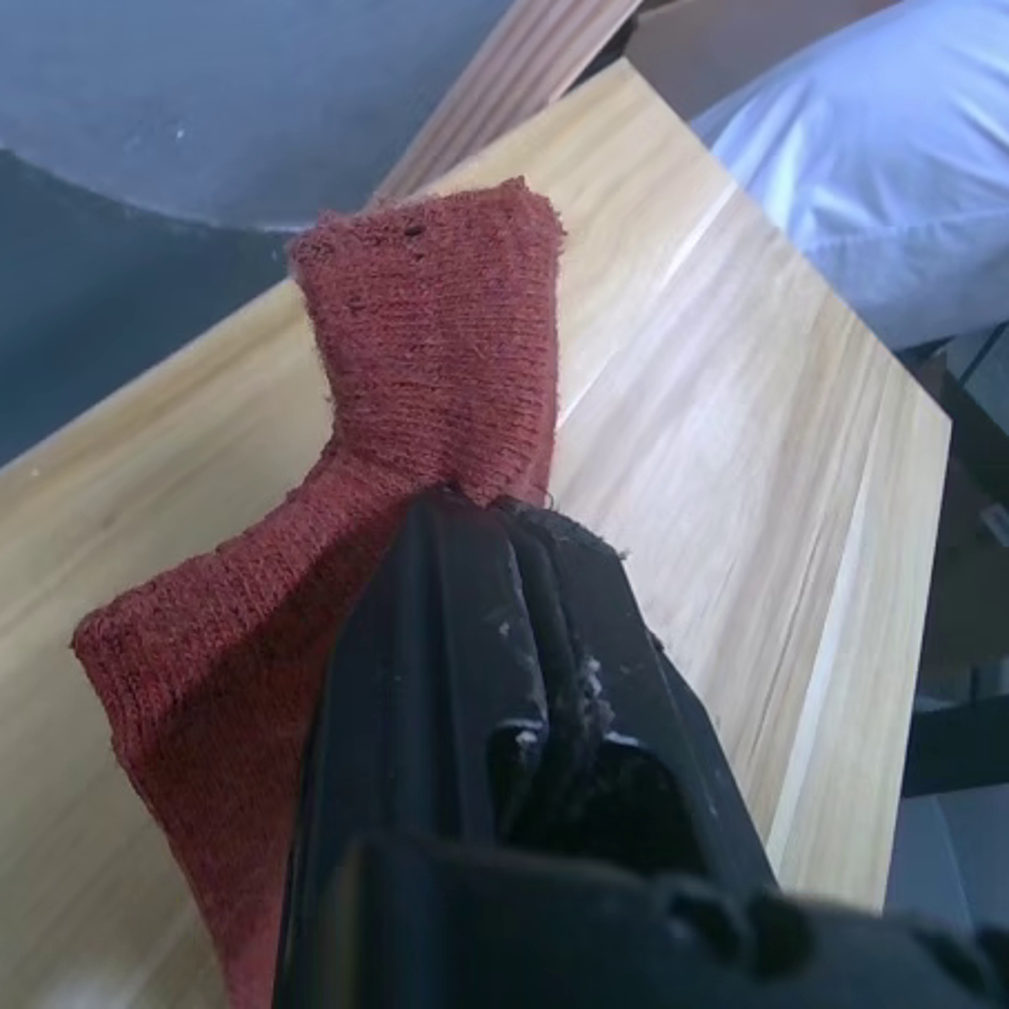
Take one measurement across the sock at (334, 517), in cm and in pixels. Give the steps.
Actual span ≈ 8.9 cm
Edge pixels: (165, 830), (518, 180)
Span in pixels = √((518 − 165)² + (830 − 180)²) = 740 px
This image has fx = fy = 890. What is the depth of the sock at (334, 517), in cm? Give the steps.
Distance = focal length × actual span ÷ span in pixels = 890 × 8.9 ÷ 740 = 10.7 cm
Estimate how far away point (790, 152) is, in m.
0.803
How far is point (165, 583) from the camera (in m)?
0.098
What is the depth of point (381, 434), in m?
0.108
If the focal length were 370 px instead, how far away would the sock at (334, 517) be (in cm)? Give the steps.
Distance = focal length × actual span ÷ span in pixels = 370 × 8.9 ÷ 740 = 4.5 cm
